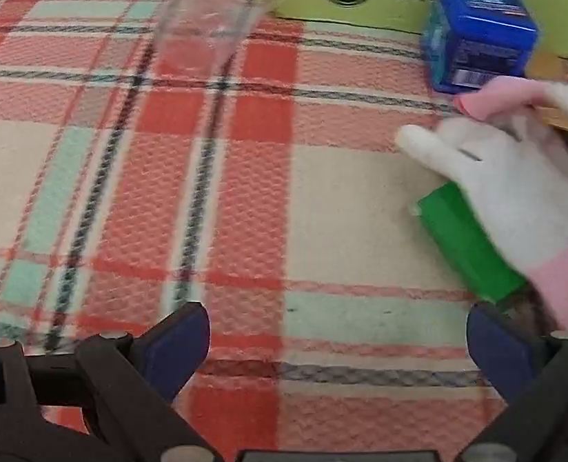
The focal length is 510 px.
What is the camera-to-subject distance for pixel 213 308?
0.668ft

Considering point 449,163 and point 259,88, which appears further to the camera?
point 259,88

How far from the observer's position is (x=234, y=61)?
29.2cm

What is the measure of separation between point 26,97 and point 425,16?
25.8cm

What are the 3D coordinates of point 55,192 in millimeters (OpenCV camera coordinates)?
(-111, -17, 231)

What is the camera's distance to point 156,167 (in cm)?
24.4

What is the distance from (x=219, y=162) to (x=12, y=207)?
10.6cm

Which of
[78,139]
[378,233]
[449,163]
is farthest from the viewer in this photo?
[78,139]

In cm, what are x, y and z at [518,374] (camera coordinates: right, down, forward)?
(5.2, 3.3, 10.4)

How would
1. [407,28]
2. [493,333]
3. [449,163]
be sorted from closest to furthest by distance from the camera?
[493,333], [449,163], [407,28]

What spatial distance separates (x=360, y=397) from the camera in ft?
0.601

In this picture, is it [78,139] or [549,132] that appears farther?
[78,139]

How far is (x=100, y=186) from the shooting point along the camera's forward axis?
235 mm

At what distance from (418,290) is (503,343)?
0.099 m

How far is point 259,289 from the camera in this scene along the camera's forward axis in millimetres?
209

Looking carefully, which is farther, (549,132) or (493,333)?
(549,132)

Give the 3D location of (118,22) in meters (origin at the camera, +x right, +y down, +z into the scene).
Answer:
(-0.114, -0.137, 0.312)

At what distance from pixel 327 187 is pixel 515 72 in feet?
0.455

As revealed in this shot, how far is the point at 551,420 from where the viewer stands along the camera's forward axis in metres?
0.067

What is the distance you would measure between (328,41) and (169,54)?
10.1 centimetres

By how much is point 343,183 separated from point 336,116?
0.047 m

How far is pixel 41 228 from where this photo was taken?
218 mm

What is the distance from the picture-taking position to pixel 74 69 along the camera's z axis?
0.282 meters
